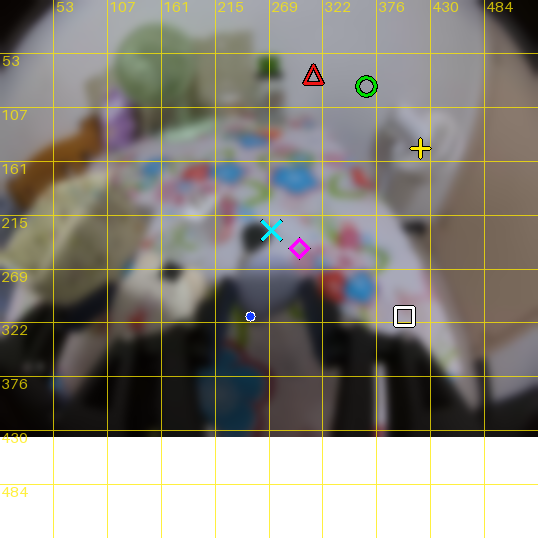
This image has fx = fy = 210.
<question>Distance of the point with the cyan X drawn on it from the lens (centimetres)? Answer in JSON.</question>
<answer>{"answer_cm": 23.8}</answer>
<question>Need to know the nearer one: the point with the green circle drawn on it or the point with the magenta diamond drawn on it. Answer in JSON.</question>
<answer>{"answer": "point with the magenta diamond drawn on it"}</answer>
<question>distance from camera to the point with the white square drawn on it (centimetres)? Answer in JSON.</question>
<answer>{"answer_cm": 15.5}</answer>
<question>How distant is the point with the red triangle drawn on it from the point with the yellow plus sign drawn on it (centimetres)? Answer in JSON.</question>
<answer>{"answer_cm": 40.8}</answer>
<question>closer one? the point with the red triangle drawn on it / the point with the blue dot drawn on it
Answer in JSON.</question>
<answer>{"answer": "point with the blue dot drawn on it"}</answer>
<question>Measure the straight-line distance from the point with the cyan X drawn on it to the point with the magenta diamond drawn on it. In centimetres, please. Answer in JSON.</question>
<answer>{"answer_cm": 3.9}</answer>
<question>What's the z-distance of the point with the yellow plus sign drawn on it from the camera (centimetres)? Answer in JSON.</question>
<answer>{"answer_cm": 48.3}</answer>
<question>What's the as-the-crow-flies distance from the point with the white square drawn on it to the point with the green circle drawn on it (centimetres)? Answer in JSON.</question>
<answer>{"answer_cm": 70.6}</answer>
